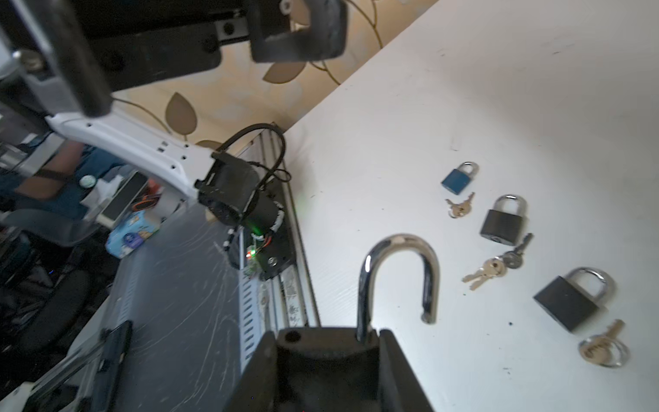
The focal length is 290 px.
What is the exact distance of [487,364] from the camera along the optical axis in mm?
263

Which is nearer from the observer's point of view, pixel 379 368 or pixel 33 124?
pixel 379 368

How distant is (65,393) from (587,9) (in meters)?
1.136

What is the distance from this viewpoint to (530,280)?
272 millimetres

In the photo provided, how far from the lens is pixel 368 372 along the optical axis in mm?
91

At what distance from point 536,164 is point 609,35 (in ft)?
0.616

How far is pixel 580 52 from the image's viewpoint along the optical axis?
1.134 ft

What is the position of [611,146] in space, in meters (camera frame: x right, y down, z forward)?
(0.278, -0.055, 0.282)

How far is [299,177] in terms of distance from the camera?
0.560m

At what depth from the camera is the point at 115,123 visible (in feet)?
1.239

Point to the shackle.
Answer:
(397, 271)

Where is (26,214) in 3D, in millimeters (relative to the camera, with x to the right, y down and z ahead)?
(-1495, 34, 1441)

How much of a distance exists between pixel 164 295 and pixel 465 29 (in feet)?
2.482

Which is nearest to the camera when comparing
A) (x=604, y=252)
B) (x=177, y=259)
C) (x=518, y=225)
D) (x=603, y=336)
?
(x=603, y=336)

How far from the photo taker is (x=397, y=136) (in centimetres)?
46.0

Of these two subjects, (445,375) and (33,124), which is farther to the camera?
(33,124)

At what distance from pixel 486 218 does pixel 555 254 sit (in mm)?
64

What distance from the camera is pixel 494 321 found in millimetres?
274
